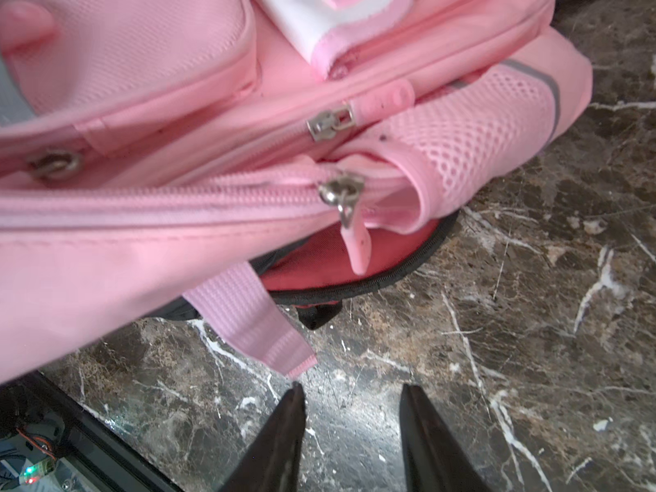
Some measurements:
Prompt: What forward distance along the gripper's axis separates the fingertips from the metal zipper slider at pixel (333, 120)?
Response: about 6.2 cm

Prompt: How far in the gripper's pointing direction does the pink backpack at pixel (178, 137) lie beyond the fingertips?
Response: about 5.0 cm

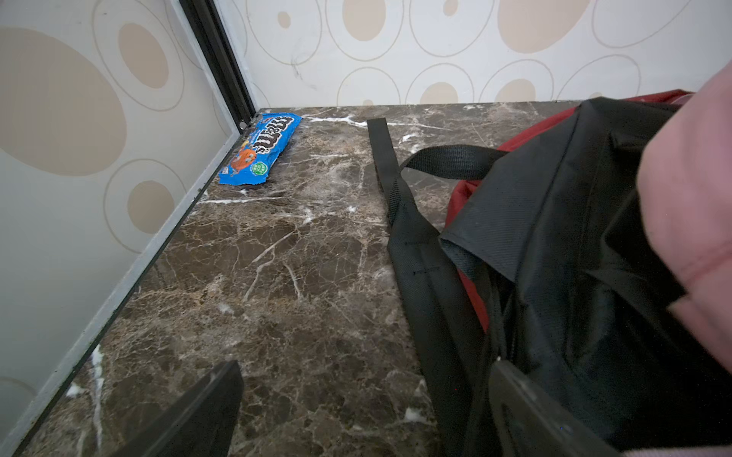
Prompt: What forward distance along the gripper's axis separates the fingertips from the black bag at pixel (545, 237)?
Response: about 6.1 cm

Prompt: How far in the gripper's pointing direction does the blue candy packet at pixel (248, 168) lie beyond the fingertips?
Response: about 21.9 cm

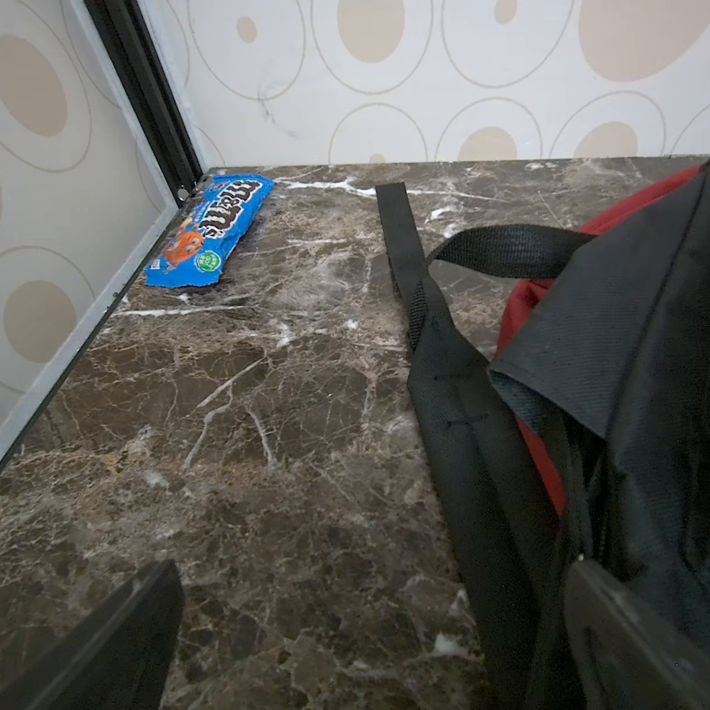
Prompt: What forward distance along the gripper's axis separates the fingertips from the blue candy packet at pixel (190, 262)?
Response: about 21.6 cm

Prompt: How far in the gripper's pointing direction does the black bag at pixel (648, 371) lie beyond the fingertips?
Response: about 6.0 cm

